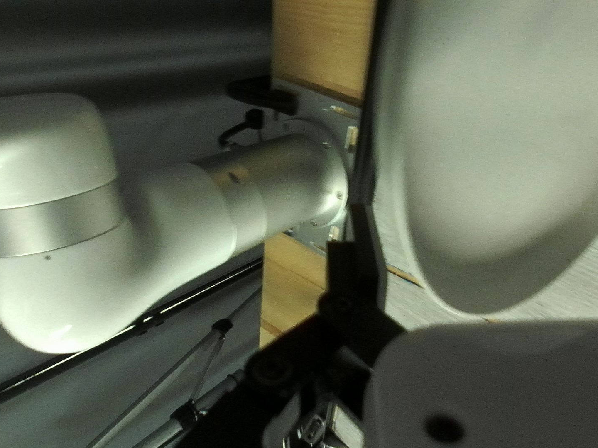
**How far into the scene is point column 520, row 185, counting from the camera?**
About 262 mm

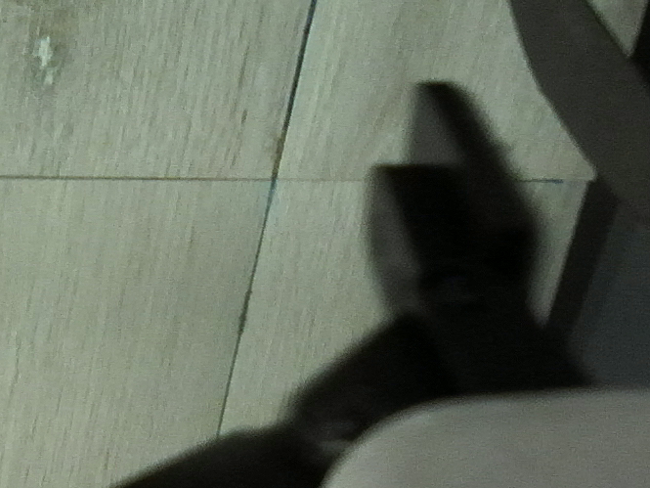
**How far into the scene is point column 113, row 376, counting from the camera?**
About 385 mm

